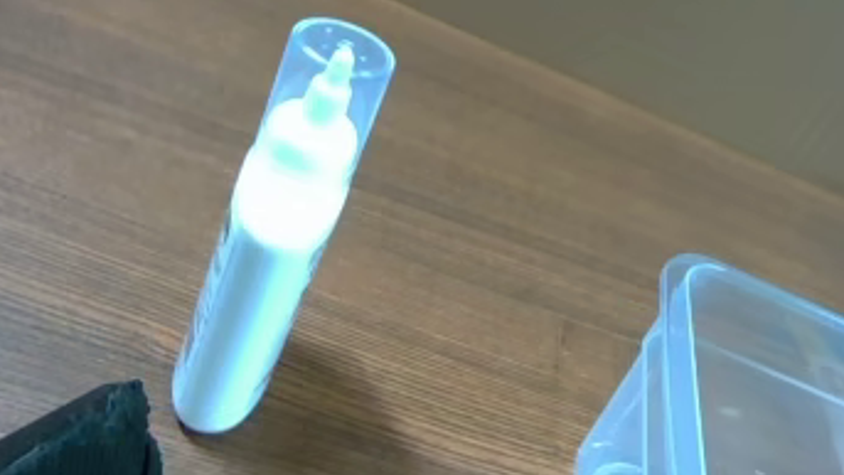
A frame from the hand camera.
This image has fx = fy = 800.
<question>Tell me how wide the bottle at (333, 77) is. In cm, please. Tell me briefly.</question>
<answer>The estimated width of the bottle at (333, 77) is 2.6 centimeters.</answer>
